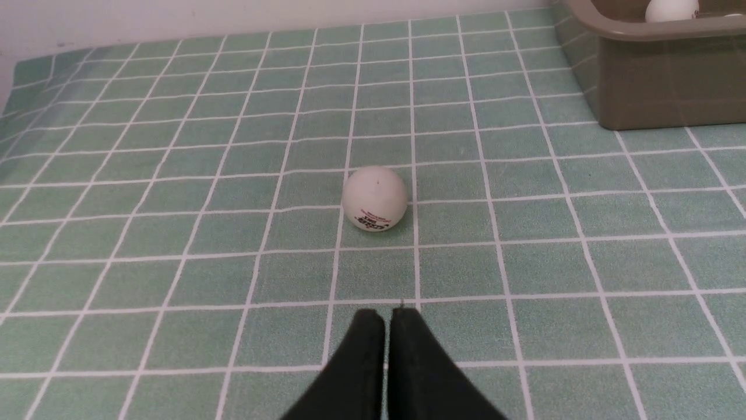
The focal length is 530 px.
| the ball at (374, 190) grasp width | 4.0 cm. |
